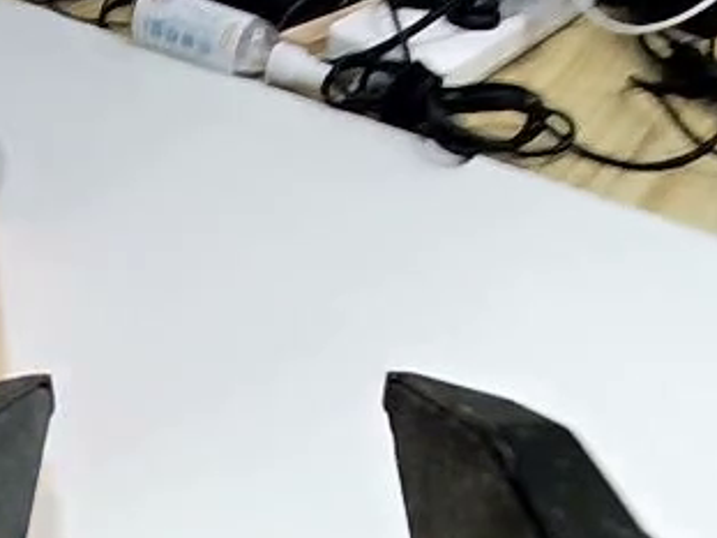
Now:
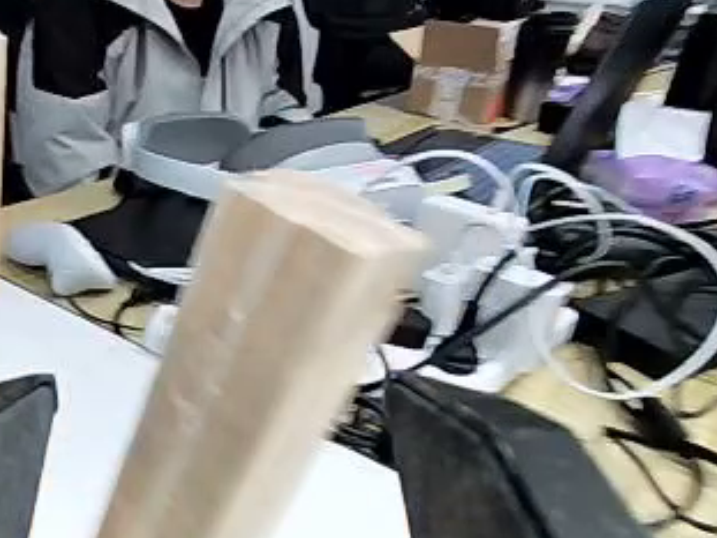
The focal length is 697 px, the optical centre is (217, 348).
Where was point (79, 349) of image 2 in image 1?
[62, 49]
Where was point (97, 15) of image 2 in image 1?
out of view
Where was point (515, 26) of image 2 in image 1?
out of view
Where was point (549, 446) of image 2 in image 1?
on the gripper
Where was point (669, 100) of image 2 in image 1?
out of view
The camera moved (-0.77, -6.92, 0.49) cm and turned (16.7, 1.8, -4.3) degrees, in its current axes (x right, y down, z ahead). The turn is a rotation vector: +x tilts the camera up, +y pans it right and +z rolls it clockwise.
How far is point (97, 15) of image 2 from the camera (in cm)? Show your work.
In image 1: out of view, so can't triangulate
Depth ≈ 103.5 cm
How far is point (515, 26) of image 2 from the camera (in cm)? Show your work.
In image 1: out of view, so can't triangulate
Depth ≈ 118.7 cm
